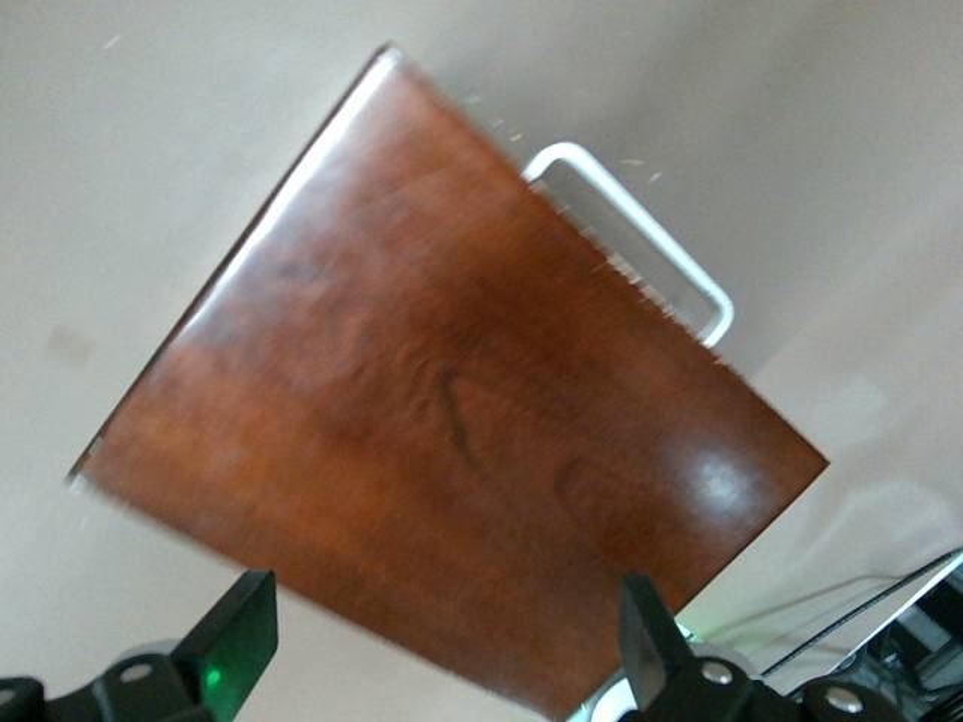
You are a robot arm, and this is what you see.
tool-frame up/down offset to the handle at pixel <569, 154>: up by 8 in
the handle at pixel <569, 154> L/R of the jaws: right
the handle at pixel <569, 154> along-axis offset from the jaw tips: 13 in
